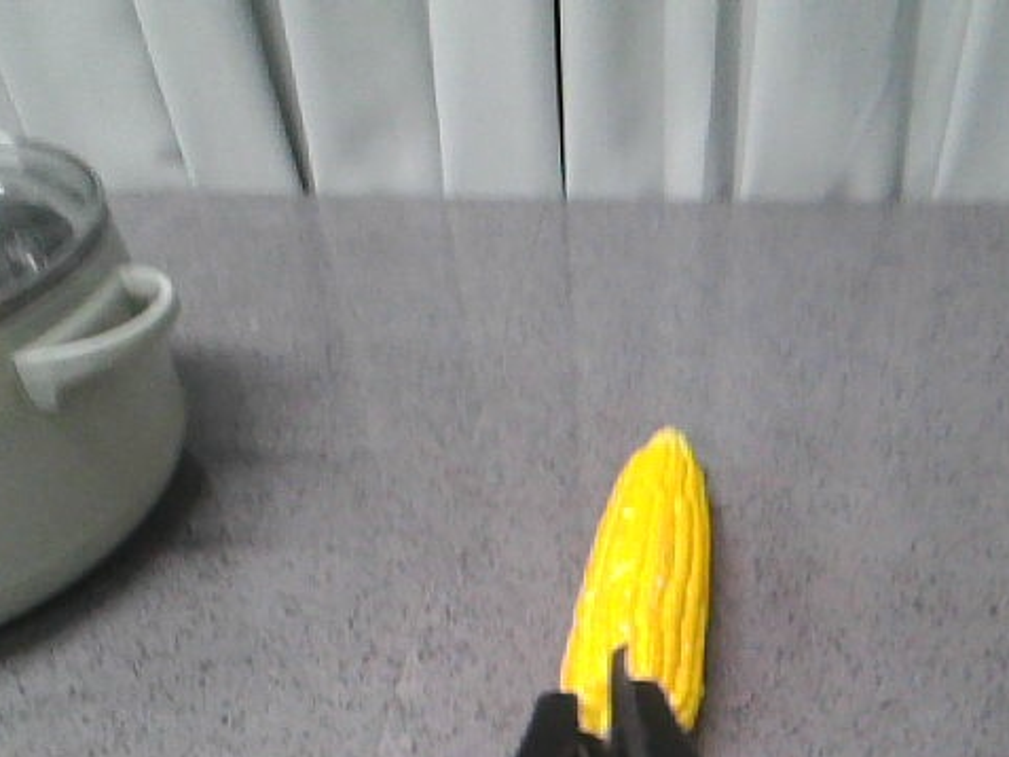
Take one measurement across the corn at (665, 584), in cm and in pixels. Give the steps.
Physical size ≈ 5.0 cm
Endpoints: (584, 579), (711, 587)
Size in the image = √((711 - 584)² + (587 - 579)²) = 127 px
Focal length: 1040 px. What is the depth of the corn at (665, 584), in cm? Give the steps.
Distance from the camera = focal length · physical size / size in the image = 1040 · 5.0 / 127 = 40.9 cm
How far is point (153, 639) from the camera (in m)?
0.432
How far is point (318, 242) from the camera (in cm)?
72.2
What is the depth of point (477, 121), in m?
0.742
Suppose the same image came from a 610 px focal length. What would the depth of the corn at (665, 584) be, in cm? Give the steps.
Distance from the camera = focal length · physical size / size in the image = 610 · 5.0 / 127 = 24.0 cm
